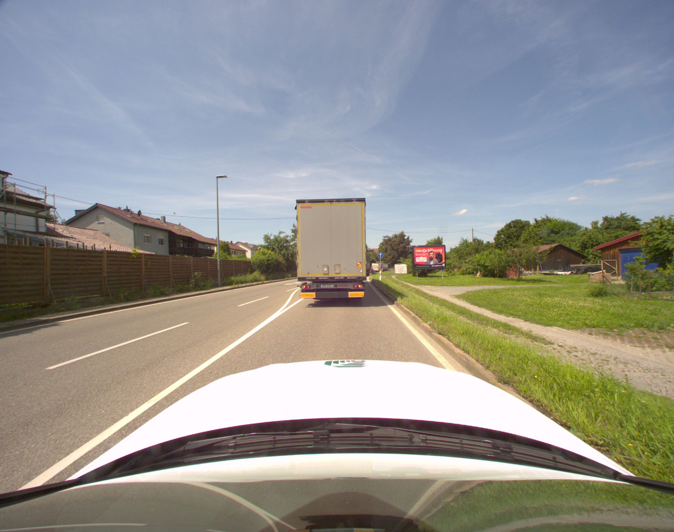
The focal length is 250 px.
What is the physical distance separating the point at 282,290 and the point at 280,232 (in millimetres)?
20568

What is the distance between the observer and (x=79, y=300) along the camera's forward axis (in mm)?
8964

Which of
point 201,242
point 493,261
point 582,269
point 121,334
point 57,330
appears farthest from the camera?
point 201,242

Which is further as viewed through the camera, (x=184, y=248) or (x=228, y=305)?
(x=184, y=248)

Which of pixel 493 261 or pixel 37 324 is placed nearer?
pixel 37 324

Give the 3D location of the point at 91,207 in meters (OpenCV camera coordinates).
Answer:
(-32.38, -7.34, 32.59)

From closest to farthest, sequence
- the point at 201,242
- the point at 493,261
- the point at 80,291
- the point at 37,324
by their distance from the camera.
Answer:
1. the point at 37,324
2. the point at 80,291
3. the point at 493,261
4. the point at 201,242

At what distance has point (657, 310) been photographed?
339 inches

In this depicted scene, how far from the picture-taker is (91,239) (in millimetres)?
25803

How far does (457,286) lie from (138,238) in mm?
39851

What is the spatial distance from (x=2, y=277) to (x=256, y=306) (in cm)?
703

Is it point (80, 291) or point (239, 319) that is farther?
point (80, 291)

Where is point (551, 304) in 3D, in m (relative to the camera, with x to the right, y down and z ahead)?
(8.64, 1.61, 10.38)

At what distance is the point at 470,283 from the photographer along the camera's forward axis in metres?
24.3

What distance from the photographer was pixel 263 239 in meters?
34.7

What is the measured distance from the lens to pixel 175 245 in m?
39.7

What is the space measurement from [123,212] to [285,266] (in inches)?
938

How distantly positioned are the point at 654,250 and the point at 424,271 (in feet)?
67.4

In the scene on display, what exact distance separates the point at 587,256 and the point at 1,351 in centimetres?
5565

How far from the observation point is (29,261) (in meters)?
7.82

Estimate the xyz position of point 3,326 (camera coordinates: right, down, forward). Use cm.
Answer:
(-862, 156, 643)

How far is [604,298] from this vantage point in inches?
460

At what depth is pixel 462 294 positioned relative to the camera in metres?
15.0
